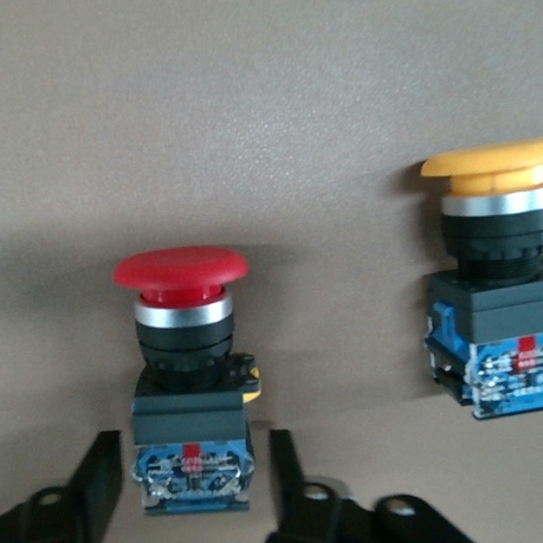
<question>camera to the orange-yellow-capped button at pixel (505, 285) distance pls
Report lengths in inches. Round it. Leave out the unit.</question>
<answer>5</answer>
<question>what in-plane offset gets the end effector aligned with the orange-yellow-capped button at pixel (505, 285) in the wrist cam view
Report lengths in inches. Round it.</question>
<answer>3 right, 3 up</answer>
